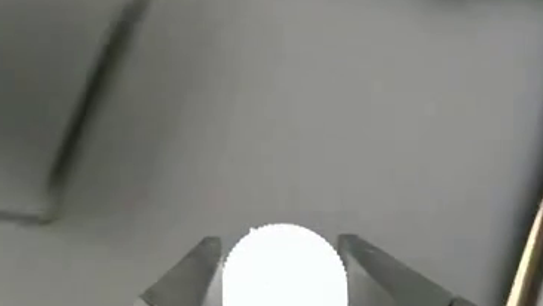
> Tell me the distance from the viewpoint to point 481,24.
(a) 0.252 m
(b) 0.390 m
(a)
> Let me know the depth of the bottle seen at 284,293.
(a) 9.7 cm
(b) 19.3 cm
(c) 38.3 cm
(a)
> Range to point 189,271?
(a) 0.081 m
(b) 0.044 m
(a)
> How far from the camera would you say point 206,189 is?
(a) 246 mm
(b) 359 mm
(a)
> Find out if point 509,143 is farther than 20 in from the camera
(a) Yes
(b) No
(b)
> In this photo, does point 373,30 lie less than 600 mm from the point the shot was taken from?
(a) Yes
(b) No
(a)
